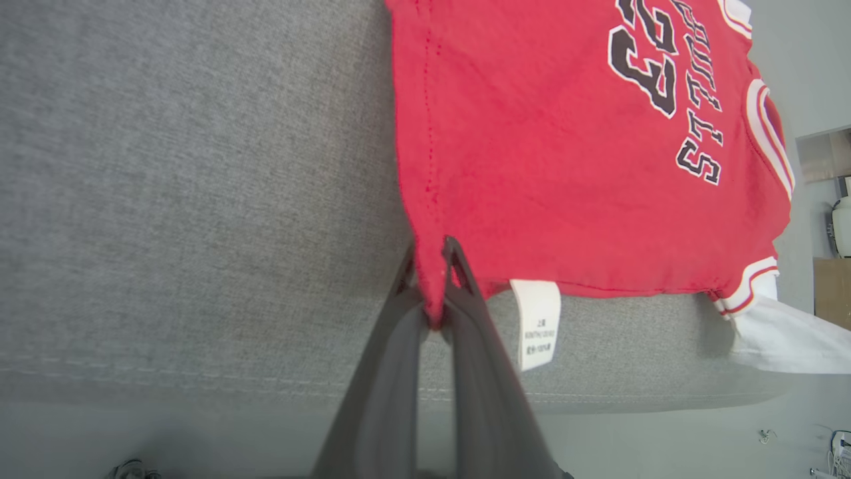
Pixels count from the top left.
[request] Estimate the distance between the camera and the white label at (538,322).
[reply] 121mm.
